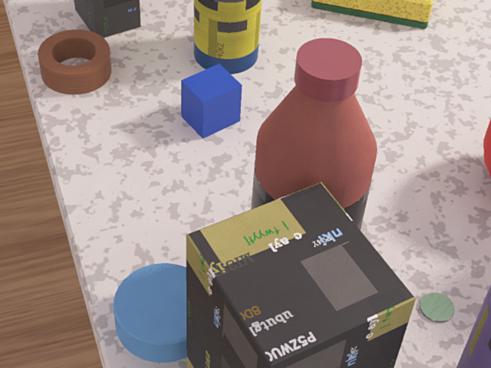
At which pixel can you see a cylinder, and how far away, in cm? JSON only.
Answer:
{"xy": [153, 313], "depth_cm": 49.5}

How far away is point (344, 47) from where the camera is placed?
0.410 meters

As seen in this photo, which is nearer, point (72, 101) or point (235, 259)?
point (235, 259)

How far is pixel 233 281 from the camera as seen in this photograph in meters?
0.377

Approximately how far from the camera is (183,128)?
2.054ft

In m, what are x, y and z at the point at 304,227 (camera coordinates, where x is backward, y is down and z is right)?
(-0.400, 0.019, 0.027)

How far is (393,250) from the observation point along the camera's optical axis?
22.04 inches

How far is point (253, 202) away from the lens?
0.468 meters

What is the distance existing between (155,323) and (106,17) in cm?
28.1

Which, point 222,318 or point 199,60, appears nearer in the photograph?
point 222,318

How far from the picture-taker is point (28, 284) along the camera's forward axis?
1.470 metres

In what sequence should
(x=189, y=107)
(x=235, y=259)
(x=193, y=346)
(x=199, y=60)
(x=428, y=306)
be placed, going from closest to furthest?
(x=235, y=259), (x=193, y=346), (x=428, y=306), (x=189, y=107), (x=199, y=60)

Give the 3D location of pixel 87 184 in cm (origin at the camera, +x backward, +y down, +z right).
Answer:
(-58.6, 0.0, -10.4)

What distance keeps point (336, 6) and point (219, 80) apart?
16.2cm

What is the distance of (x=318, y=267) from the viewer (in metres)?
0.385

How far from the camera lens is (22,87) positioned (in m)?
1.798

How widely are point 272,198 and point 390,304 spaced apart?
0.094 metres

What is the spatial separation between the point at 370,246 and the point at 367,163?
0.053m
